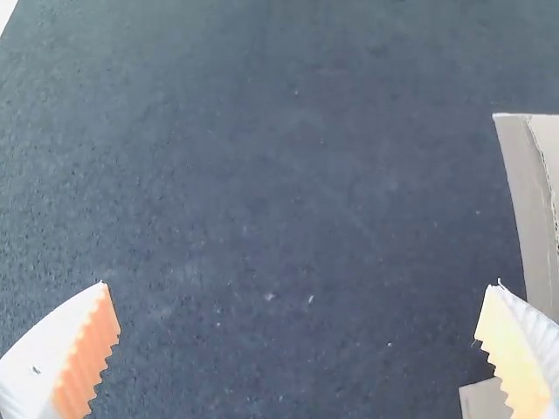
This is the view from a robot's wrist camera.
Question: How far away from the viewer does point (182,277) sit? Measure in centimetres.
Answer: Around 29.7 cm.

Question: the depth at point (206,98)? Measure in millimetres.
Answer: Close to 359 mm.

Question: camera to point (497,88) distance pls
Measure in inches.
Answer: Around 15.2 in.

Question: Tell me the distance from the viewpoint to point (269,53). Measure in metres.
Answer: The camera is 0.384 m from point (269,53).

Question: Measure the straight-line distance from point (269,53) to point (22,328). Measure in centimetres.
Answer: About 29.4 cm apart.

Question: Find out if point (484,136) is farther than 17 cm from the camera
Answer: Yep

